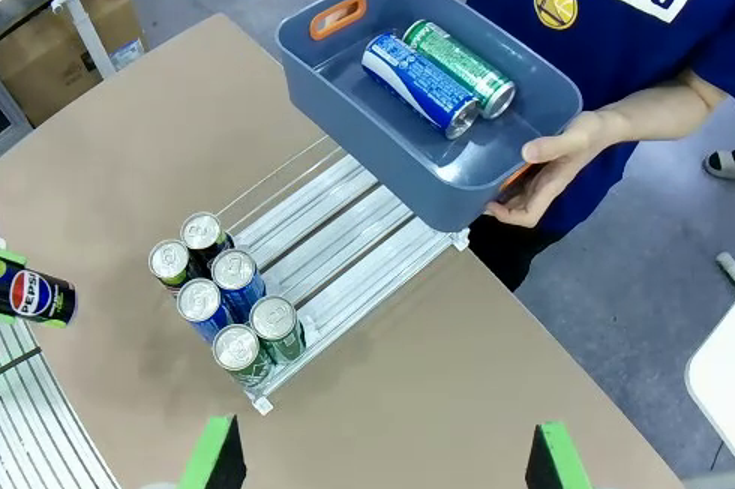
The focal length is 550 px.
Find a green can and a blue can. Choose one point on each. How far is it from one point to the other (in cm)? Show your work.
Green can: pixel (276, 324), depth ≈ 58.9 cm
Blue can: pixel (413, 77), depth ≈ 53.5 cm
Difference in the image plane ≈ 29.6 cm
Depth difference = 58.9 - 53.5 = 5.4 cm
Total distance = √(difference in the image plane² + depth difference²) = √(29.6² + 5.4²) = 30.1 cm
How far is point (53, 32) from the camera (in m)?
1.579
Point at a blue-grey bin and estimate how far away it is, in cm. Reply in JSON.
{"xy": [393, 5], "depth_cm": 59.6}
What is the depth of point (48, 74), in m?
1.654
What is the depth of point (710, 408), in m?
0.721
